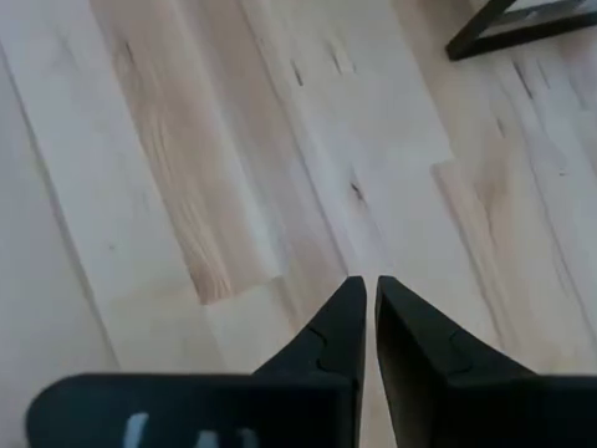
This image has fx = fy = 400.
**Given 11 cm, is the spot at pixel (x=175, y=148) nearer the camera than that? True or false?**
False.

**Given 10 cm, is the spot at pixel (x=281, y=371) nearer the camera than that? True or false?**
True.

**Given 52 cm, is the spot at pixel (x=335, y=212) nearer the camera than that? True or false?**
True.

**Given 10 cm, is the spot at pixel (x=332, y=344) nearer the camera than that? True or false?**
True.

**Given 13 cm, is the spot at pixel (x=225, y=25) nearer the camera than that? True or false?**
False.

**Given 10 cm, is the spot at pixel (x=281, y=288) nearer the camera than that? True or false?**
False.

